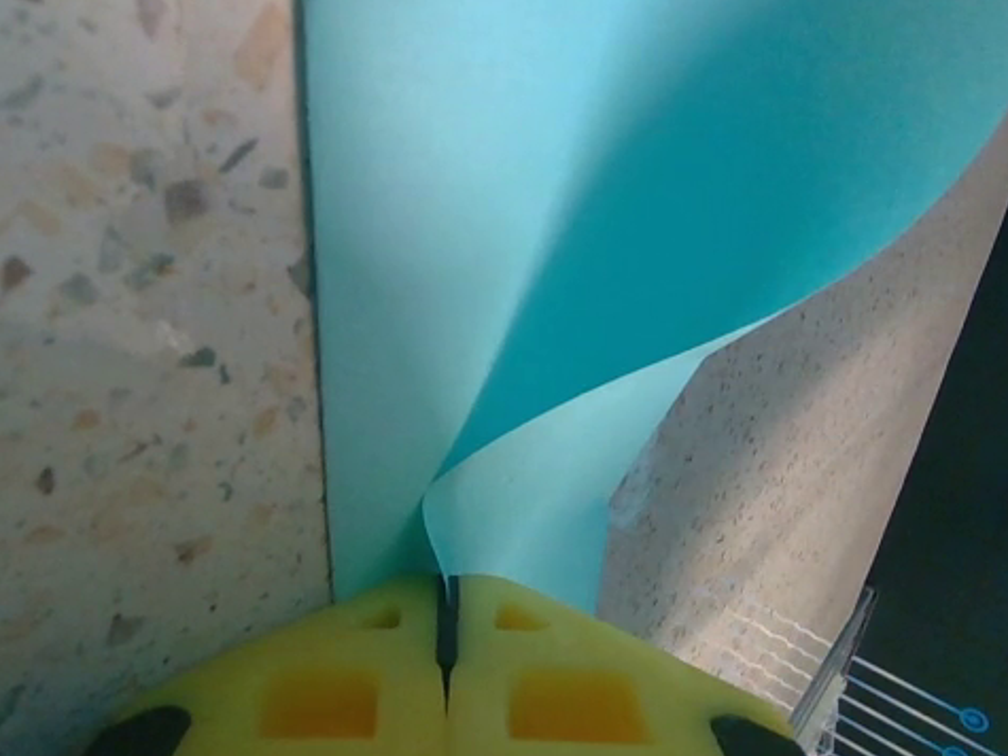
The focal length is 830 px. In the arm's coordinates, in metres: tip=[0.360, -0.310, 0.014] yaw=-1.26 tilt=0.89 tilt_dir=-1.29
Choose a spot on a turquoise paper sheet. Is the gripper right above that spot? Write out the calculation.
Turquoise paper sheet: at (610, 128)
Where the gripper would land: (421, 601)
Offset right in the image ≈ 0.025 m
Offset up in the image ≈ 0.050 m
Image right, in the arm's axes = (cos(yaw), sin(yaw)) = (cos(-1.26), sin(-1.26)) = (0.306, -0.952)
Image up, in the arm's axes = (-sin(yaw), cos(yaw)) = (0.952, 0.306)
Move = offset right * image right + offset up * image up = 0.025 * (0.306, -0.952) + 0.050 * (0.952, 0.306) = (0.055, -0.009) m
Goal = tip + move = (0.360, -0.310) + (0.055, -0.009) = (0.415, -0.319) m
Distance to move = sqrt(0.055^2 + (-0.009)^2) = 0.056 m
Lined up (within 0.02 m)? 0.056 >= 0.02, so no
